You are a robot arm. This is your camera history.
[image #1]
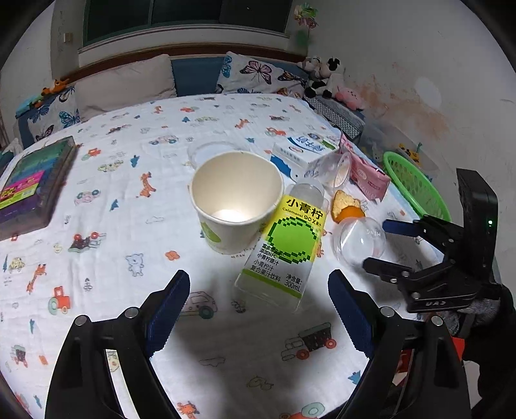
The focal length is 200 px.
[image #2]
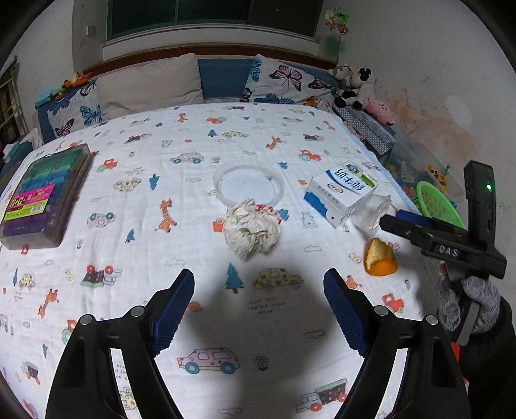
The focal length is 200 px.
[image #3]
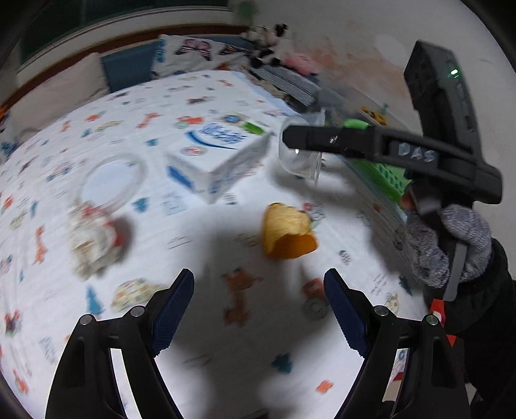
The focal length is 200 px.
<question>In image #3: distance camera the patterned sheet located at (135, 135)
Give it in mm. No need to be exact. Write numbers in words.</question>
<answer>two hundred twenty-eight millimetres</answer>
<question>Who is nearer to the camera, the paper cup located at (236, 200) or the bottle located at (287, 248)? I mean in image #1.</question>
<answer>the bottle</answer>
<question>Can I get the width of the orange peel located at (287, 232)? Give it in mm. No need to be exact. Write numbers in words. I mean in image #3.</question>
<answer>forty-three millimetres</answer>
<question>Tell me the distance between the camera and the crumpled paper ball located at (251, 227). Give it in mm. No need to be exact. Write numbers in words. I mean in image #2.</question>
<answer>one hundred eighty-one millimetres</answer>
